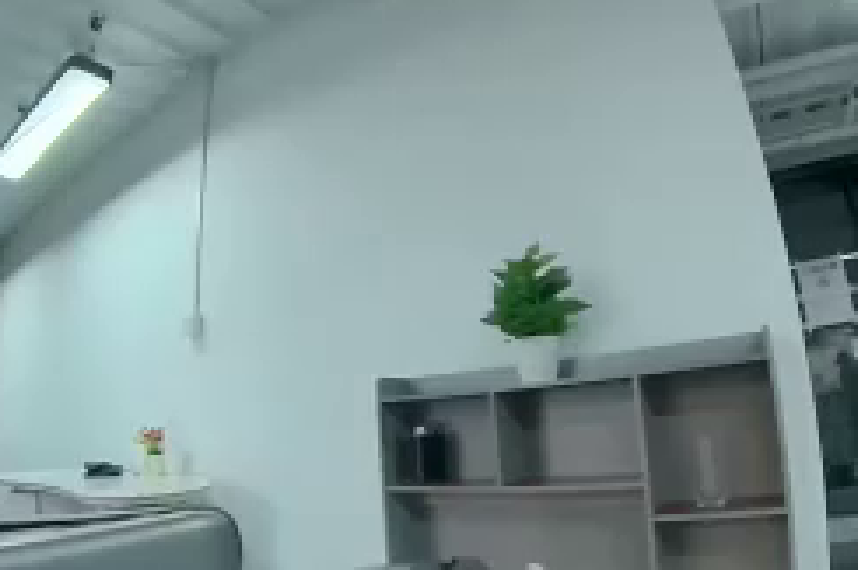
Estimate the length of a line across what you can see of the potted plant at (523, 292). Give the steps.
Actual span ~ 21.5 cm
Opposite edges: (504, 262), (558, 348)
Apparent span = sqrt((558 - 504)**2 + (348 - 262)**2) = 102 px
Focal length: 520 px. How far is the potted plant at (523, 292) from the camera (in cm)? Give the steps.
Depth = focal length * actual span / apparent span = 520 * 21.5 / 102 = 109.6 cm
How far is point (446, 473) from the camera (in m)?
1.240
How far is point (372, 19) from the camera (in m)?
1.682
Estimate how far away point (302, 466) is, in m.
1.518
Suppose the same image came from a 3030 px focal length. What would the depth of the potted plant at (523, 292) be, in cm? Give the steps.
Depth = focal length * actual span / apparent span = 3030 * 21.5 / 102 = 638.7 cm
